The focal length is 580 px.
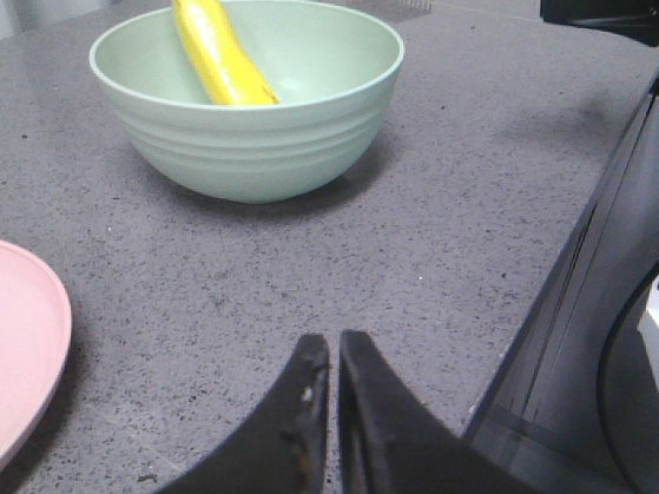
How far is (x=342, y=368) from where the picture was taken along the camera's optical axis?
9.9cm

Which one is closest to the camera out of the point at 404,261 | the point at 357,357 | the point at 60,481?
the point at 357,357

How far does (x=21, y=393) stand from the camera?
0.258m

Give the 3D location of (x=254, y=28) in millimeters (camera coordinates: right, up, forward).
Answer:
(-59, 170, 452)

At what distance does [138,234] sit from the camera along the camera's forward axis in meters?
0.357

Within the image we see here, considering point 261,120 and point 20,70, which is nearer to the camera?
point 261,120

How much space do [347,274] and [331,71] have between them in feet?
0.610

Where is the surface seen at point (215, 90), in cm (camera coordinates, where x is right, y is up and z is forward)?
(-7.8, 10.7, 39.7)

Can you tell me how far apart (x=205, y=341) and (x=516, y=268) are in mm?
185

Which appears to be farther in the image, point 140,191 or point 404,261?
point 140,191

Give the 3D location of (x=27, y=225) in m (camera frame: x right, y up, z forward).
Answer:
(-0.185, 0.013, 0.359)

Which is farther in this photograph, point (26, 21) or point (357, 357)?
point (26, 21)

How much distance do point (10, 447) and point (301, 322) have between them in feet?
0.457

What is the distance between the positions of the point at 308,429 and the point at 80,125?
17.49 inches

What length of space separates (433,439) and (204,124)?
24.9 cm

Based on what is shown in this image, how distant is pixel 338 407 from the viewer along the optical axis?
0.341 ft

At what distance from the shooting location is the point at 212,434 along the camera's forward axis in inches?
9.90

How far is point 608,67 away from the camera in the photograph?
0.598 metres

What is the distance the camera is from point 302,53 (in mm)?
455

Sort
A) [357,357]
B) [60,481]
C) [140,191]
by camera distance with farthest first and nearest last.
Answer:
[140,191]
[60,481]
[357,357]

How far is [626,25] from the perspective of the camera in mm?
357

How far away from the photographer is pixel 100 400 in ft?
0.861

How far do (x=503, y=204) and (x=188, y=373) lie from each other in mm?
240
